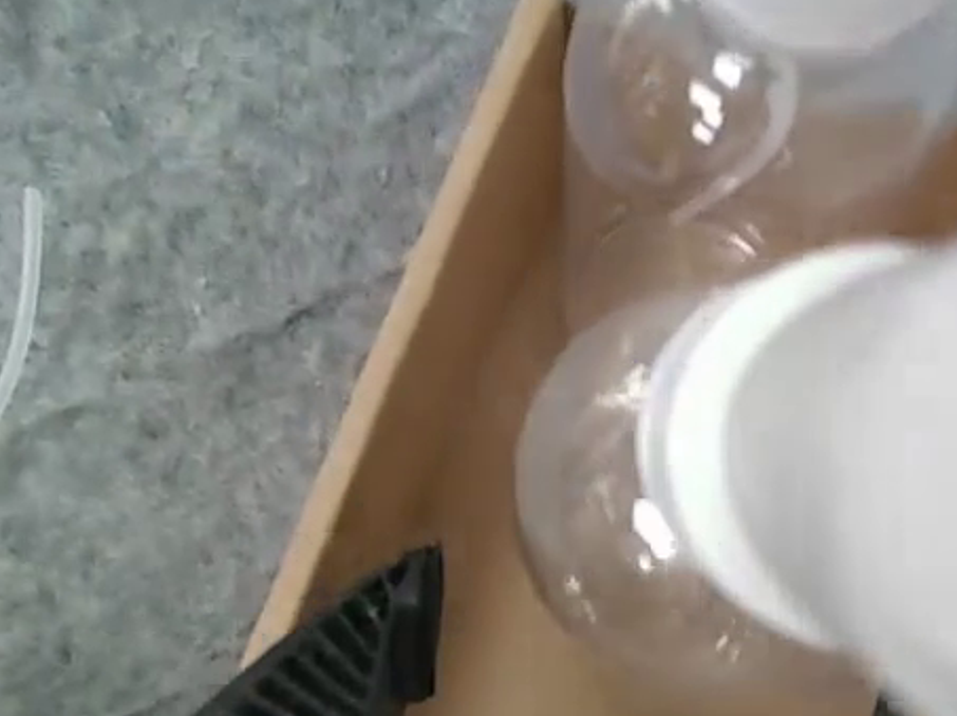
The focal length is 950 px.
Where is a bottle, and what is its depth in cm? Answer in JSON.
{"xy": [765, 72], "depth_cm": 9.0}
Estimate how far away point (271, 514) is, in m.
0.18
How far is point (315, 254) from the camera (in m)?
0.19
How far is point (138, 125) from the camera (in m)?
0.20
